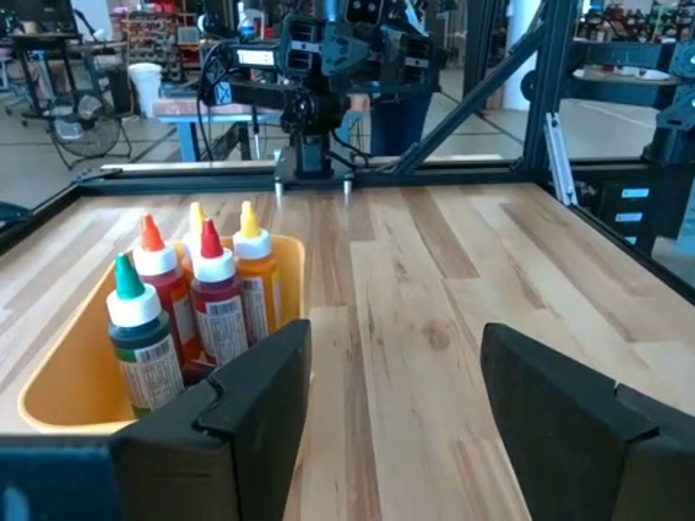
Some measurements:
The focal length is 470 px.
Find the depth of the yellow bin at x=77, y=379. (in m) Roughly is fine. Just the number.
0.28
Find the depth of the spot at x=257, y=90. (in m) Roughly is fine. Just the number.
0.73
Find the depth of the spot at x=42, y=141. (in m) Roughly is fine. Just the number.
4.40
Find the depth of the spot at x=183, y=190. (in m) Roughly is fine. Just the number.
0.76
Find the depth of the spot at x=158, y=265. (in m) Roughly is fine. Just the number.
0.33
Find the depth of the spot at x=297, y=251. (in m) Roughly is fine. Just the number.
0.38
